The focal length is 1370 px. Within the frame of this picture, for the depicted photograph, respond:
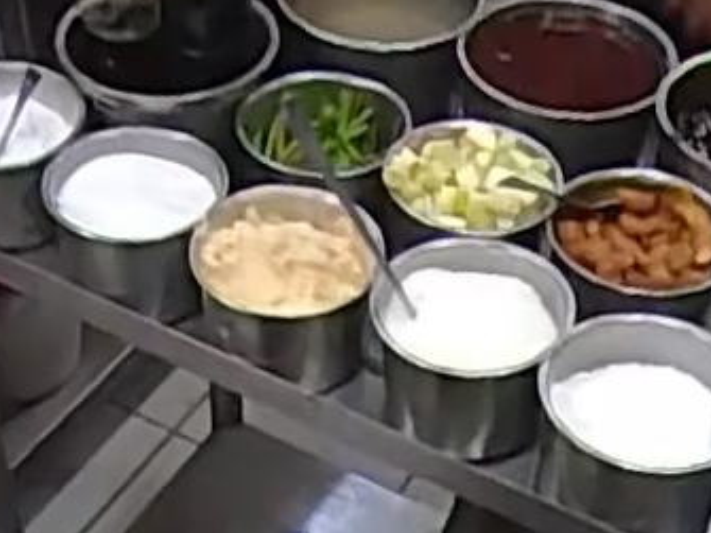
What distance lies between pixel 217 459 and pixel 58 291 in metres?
0.734

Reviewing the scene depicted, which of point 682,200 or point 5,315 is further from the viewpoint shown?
point 5,315

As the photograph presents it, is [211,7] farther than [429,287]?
Yes

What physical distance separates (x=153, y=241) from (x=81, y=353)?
2.162 ft

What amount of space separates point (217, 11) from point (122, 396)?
91.8cm

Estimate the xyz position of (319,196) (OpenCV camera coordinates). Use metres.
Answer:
(-0.024, -0.046, 0.908)

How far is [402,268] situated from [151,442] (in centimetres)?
105.0

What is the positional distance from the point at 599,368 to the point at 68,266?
36.2 cm

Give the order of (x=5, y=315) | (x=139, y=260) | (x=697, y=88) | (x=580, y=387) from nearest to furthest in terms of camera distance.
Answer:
(x=580, y=387) → (x=139, y=260) → (x=697, y=88) → (x=5, y=315)

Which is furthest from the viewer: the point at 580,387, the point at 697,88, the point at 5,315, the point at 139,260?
the point at 5,315

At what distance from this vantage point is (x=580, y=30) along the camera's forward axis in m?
1.086

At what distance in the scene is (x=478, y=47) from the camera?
104.3cm

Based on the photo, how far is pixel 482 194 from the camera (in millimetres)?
919

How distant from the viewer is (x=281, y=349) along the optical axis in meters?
0.863

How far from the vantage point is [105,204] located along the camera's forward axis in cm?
93.7

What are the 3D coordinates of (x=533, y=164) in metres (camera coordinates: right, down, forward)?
(0.120, -0.069, 0.929)

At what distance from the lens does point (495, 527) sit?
3.500 ft

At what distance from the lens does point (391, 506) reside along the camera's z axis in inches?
61.20

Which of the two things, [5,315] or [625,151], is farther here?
[5,315]

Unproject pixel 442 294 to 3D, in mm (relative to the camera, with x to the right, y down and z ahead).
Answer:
(56, 18, 878)

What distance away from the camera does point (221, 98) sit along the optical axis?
0.978 m

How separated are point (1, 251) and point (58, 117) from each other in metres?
0.121

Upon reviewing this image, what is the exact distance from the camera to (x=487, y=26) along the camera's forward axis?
109.0 centimetres
